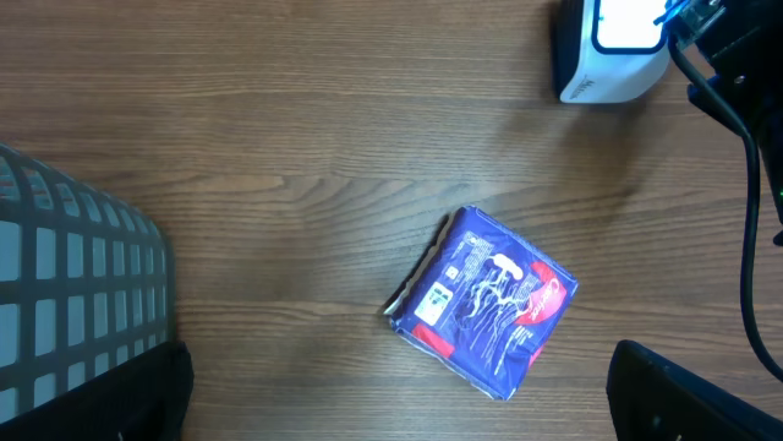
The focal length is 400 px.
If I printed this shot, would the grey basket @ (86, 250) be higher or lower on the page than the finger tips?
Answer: higher
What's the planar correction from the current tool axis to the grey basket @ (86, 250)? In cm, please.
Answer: 18.0 cm to the left, 4.4 cm down
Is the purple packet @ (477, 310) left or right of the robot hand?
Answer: right
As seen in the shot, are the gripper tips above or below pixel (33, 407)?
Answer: above
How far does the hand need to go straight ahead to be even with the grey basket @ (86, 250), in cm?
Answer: about 12.9 cm
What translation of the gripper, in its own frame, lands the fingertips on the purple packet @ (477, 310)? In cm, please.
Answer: 7.1 cm to the right, 14.3 cm down, 19.9 cm forward
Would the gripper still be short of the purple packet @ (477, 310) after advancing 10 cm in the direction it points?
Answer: yes
